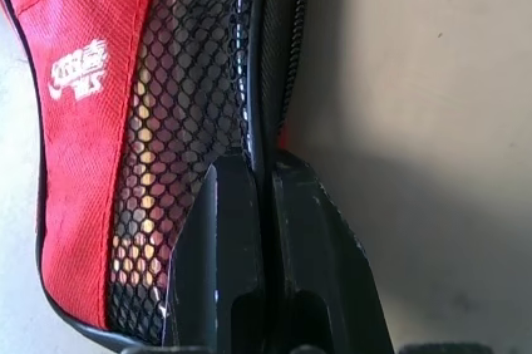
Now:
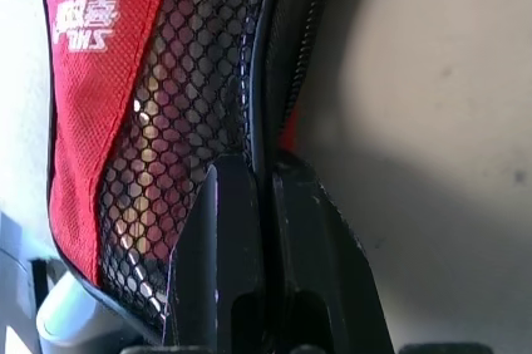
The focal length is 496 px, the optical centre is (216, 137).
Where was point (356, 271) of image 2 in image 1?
on the gripper
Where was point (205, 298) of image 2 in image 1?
on the gripper
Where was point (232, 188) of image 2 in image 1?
on the gripper
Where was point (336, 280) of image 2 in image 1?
on the gripper
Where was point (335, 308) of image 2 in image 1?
on the gripper
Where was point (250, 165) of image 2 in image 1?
on the gripper
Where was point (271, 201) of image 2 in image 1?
on the gripper
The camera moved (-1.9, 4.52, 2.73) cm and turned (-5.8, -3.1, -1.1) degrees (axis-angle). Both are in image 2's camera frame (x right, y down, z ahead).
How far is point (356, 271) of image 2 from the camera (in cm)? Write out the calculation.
Same point in image 1: it moves with the camera, so can't triangulate
Depth: about 8.1 cm
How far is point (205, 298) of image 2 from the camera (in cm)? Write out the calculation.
Same point in image 1: it moves with the camera, so can't triangulate
Depth: about 7.8 cm
